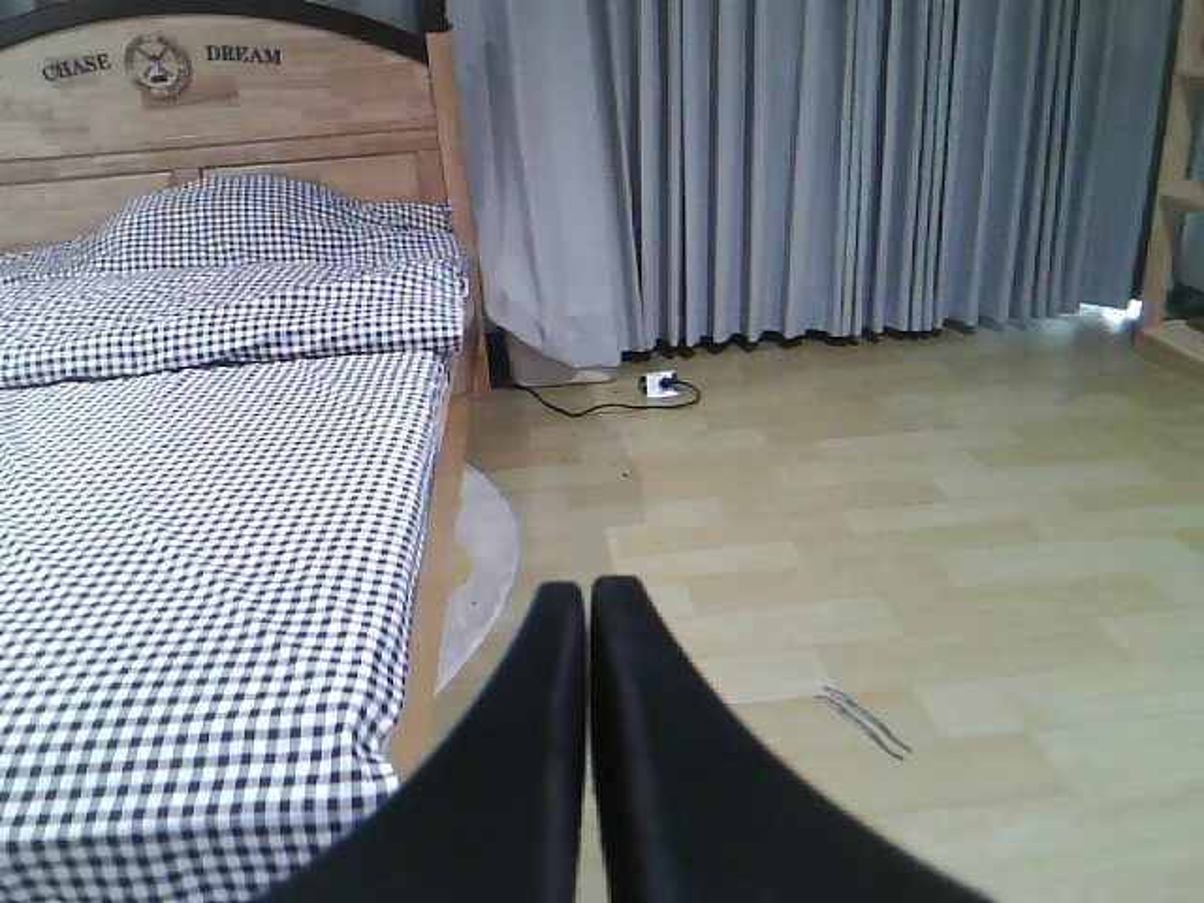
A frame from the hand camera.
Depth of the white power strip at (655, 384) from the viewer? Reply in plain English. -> That's 109.3 in.
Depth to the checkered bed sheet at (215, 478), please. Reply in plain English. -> Estimated at 50.2 in.
